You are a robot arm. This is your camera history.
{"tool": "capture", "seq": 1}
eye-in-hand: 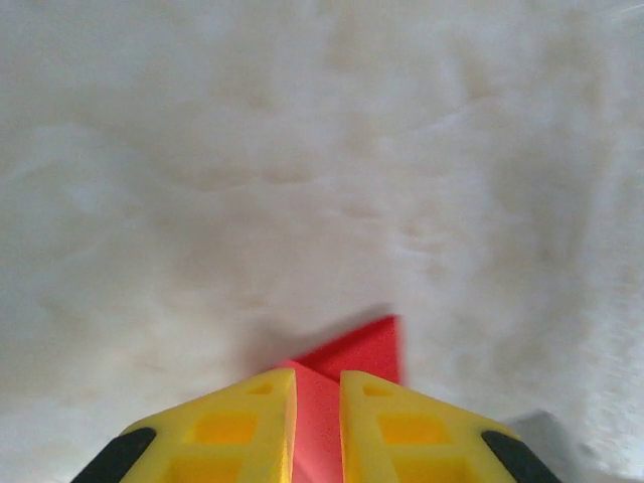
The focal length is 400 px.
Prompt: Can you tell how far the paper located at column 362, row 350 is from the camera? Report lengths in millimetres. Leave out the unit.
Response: 167

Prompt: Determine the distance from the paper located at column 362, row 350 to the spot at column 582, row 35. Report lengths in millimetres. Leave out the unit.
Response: 278

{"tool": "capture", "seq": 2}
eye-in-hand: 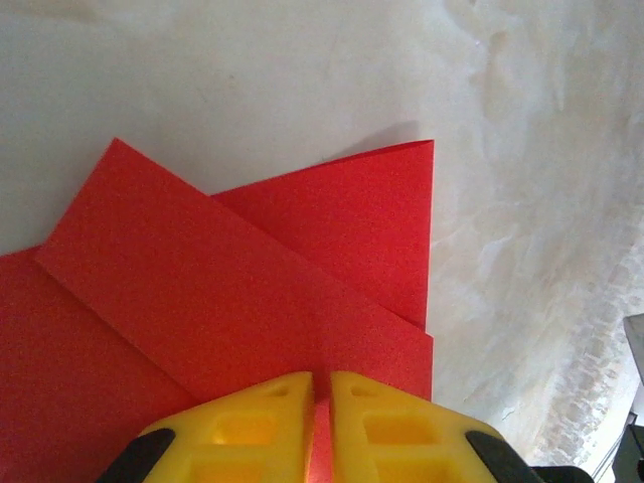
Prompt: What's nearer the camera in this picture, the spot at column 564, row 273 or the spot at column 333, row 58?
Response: spot at column 333, row 58

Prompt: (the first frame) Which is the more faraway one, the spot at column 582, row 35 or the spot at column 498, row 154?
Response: spot at column 582, row 35

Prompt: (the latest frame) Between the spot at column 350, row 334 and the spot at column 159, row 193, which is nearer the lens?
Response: spot at column 159, row 193

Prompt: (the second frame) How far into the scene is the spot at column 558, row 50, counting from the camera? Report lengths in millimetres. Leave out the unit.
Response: 129

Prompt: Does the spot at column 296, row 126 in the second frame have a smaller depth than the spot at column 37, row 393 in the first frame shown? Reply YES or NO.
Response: YES

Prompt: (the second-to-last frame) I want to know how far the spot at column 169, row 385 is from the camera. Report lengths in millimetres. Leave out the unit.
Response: 124

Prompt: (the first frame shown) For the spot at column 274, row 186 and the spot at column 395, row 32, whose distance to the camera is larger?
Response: spot at column 395, row 32

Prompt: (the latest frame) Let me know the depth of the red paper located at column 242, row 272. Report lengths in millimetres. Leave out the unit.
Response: 72

